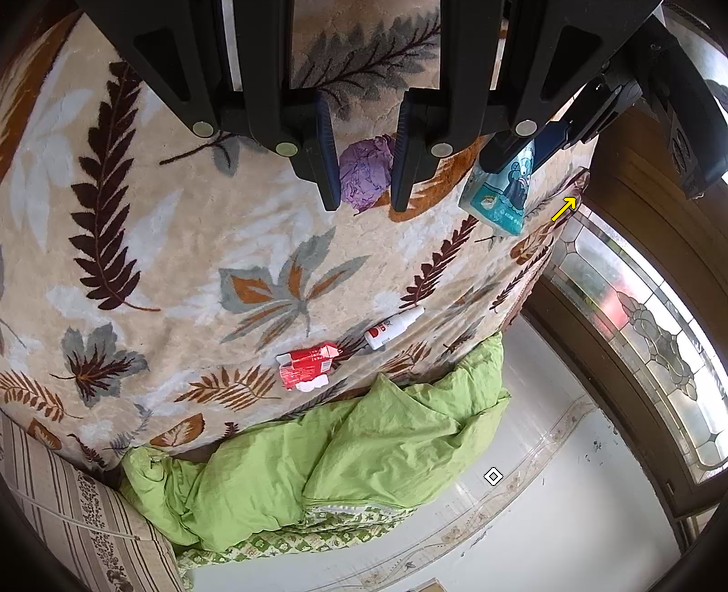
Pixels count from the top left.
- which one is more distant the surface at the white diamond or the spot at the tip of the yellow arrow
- It would be the surface at the white diamond.
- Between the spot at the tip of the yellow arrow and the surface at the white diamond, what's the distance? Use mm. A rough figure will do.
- Around 912 millimeters.
